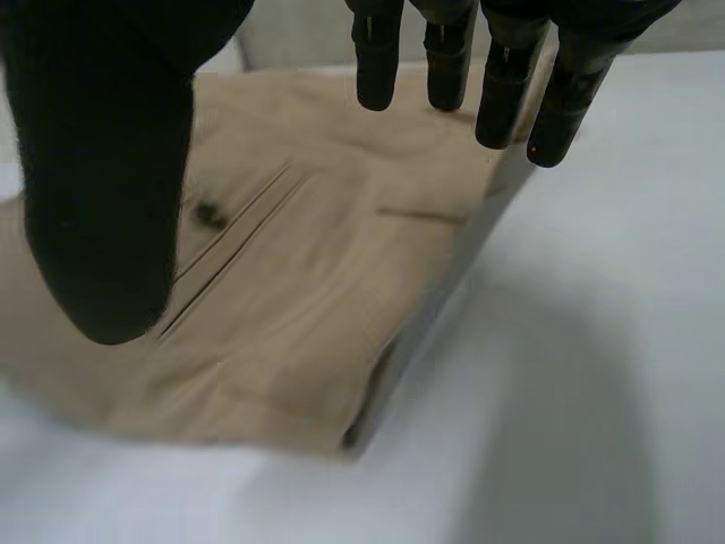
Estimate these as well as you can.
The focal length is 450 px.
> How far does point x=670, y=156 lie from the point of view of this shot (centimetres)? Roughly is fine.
39
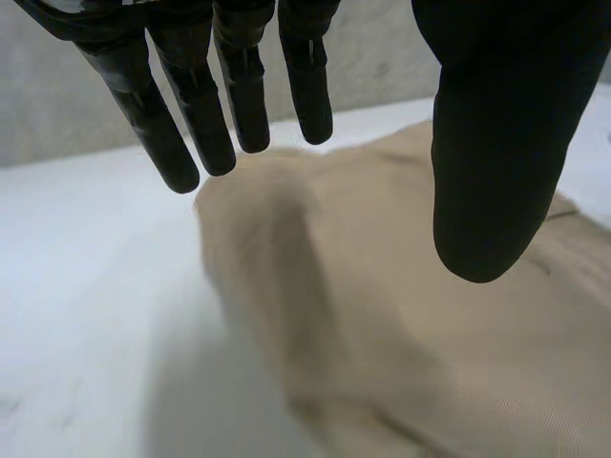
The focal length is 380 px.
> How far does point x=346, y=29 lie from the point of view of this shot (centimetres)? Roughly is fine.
70
